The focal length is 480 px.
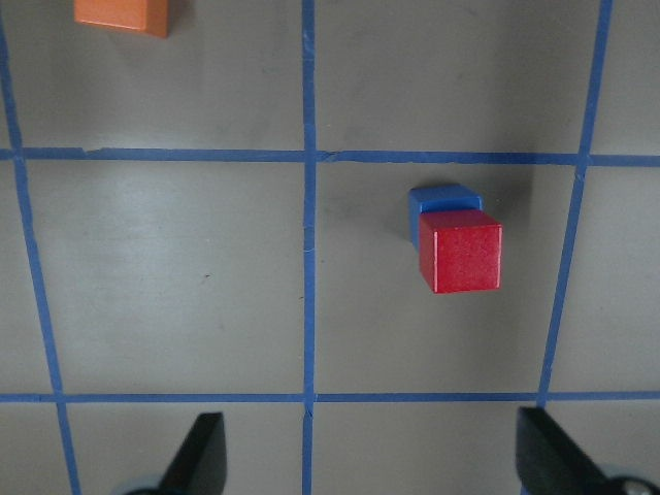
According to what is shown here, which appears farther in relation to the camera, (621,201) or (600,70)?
(621,201)

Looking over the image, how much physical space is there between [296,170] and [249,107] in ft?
0.211

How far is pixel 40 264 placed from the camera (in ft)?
1.411

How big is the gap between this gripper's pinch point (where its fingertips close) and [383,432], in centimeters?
36.4

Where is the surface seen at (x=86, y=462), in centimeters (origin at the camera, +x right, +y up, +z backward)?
(-25.5, -22.3, -49.5)

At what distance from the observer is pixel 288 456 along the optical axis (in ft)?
1.643

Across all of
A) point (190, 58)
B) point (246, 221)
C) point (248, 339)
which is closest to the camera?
point (190, 58)

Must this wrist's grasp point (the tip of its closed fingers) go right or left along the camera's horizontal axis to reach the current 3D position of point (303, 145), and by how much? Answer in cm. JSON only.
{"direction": "left", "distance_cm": 3.6}

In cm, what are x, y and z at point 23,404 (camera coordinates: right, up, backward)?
(-30.6, -15.6, -47.2)

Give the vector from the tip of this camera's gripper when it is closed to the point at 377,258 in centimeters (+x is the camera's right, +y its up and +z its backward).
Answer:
(3.0, 4.8, -28.0)

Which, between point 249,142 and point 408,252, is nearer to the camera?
point 249,142

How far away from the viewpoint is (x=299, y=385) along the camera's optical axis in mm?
476

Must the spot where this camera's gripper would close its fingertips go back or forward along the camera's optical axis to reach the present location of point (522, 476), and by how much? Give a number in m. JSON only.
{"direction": "back", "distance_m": 0.019}

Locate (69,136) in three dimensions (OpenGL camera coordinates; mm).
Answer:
(-218, 92, -398)

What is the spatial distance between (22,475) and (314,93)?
490 millimetres

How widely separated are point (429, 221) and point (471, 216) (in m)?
0.032

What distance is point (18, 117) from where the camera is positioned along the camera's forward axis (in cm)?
39.2

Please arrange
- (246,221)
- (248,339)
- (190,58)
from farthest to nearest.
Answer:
(248,339)
(246,221)
(190,58)

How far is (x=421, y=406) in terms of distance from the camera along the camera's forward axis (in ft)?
1.601

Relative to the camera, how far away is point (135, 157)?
0.405m

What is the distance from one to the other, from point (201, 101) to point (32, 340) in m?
0.279

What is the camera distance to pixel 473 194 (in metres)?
0.382

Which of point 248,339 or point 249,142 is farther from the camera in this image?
point 248,339

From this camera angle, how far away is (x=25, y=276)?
433 mm

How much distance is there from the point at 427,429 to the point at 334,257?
0.695ft

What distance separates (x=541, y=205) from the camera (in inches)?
16.94

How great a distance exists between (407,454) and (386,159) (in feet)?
1.016
